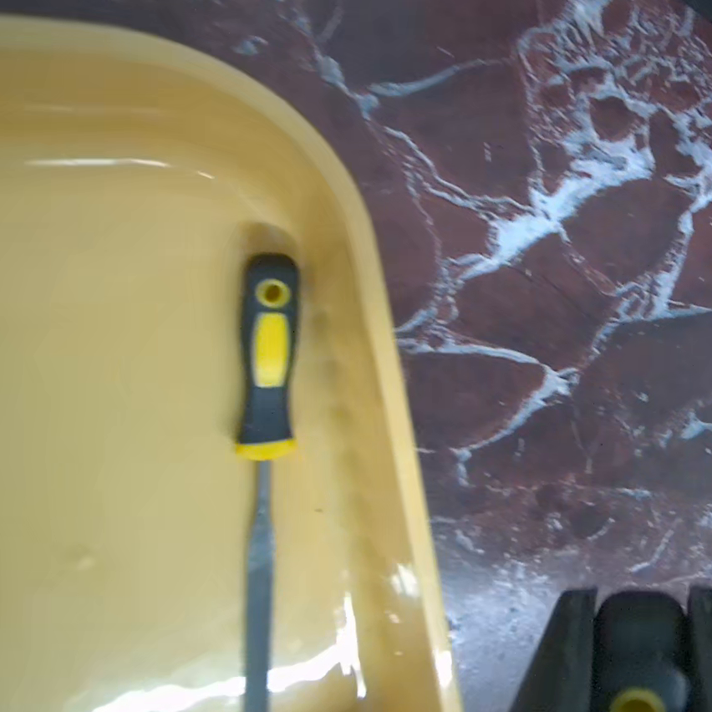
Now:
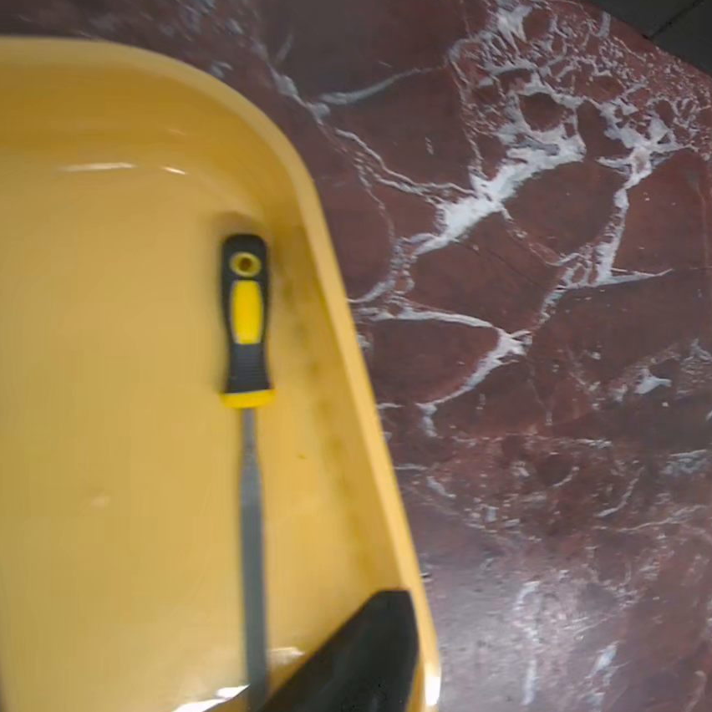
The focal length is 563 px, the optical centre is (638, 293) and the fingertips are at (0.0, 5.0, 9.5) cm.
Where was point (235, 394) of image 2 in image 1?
[250, 444]
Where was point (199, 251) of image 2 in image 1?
[219, 269]
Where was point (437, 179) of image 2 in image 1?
[493, 191]
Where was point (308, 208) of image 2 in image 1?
[354, 229]
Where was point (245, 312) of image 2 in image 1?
[268, 349]
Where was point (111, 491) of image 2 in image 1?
[98, 551]
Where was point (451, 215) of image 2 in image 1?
[505, 234]
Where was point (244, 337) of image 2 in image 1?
[265, 378]
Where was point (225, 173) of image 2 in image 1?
[254, 177]
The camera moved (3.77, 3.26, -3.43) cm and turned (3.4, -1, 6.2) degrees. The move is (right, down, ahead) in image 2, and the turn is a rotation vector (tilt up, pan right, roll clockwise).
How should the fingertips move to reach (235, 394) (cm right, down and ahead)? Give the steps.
Match in image 1: (250, 444)
Lens distortion: small
With the camera's turn undone = (250, 444) rotated by (-3.4, 1, -6.2) degrees = (277, 520)
Parallax in y = 520 − 394 = 126 px
Pixels from centre = 520 − 293 = 227 px
Depth = (focal length × move down − pixels from centre × move ahead) ÷ parallax = (563 × 3.26 − 227 × (-3.43)) ÷ 126 = (1835.38 − (-778.61)) ÷ 126 = 2613.99 ÷ 126 = 20.7 cm
Right of the camera ≈ -14.8 cm
Down from the camera ≈ 3.5 cm
Offset = (right, down, depth) − fingertips = (-14.8, 3.5, 20.7) − (0.0, 5.0, 9.5) = (-14.8, -1.5, 11.2) cm
Between the fingers? no
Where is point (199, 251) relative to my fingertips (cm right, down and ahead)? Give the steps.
Match in image 1: (219, 269)
Lens distortion: small
With the camera's turn undone = (219, 269) rotated by (-3.4, 1, -6.2) degrees = (235, 347)
Parallax in y = 347 − 251 = 96 px
Pixels from centre = 347 − 293 = 54 px
Depth = (focal length × move down − pixels from centre × move ahead) ÷ parallax = (563 × 3.26 − 54 × (-3.43)) ÷ 96 = (1835.38 − (-185.22)) ÷ 96 = 2020.6 ÷ 96 = 21.0 cm
Right of the camera = (x − centre x) × depth ÷ focal length = (199 − 638) × 21.0 ÷ 563 = -16.4 cm
Down from the camera = (y − centre y) × depth ÷ focal length = (251 − 293) × 21.0 ÷ 563 = -1.6 cm
Offset = (right, down, depth) − fingertips = (-16.4, -1.6, 21.0) − (0.0, 5.0, 9.5) = (-16.4, -6.6, 11.5) cm
Between the fingers? no
